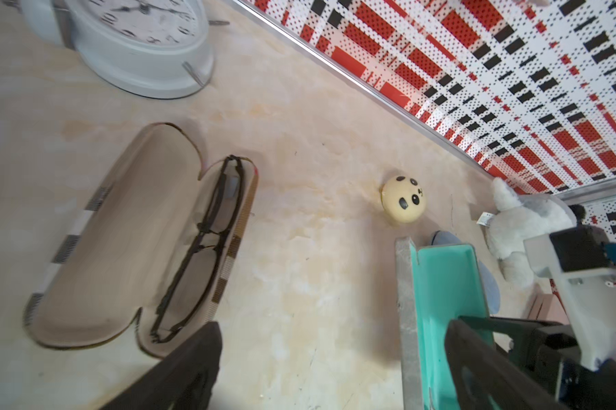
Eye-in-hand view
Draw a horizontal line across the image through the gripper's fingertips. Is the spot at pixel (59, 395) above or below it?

below

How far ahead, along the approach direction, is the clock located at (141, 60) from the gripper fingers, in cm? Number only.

16.7

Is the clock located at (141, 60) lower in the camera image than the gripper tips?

no

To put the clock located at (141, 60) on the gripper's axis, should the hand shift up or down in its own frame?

up

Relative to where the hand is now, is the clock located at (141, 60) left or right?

left

